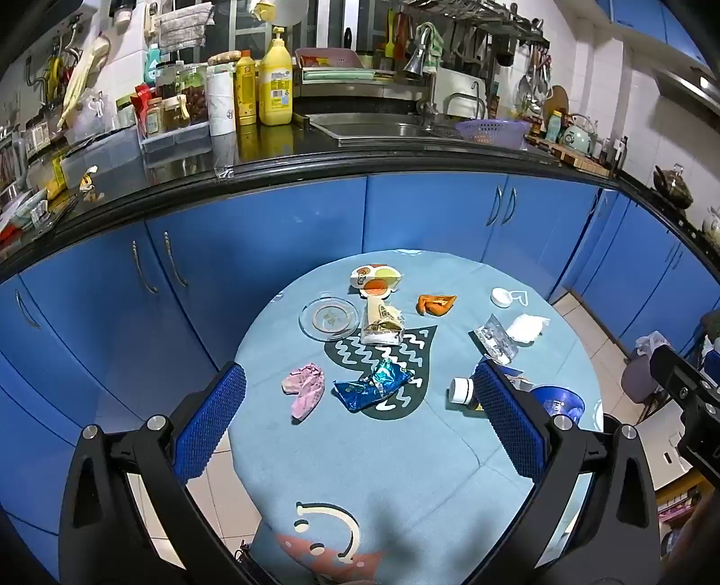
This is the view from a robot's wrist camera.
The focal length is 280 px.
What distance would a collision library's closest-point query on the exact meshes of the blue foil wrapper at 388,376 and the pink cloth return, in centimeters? approx. 1.3 cm
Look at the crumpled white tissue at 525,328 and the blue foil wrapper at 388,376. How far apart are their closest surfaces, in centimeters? approx. 17.5 cm
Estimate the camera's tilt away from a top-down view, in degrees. approx. 48 degrees
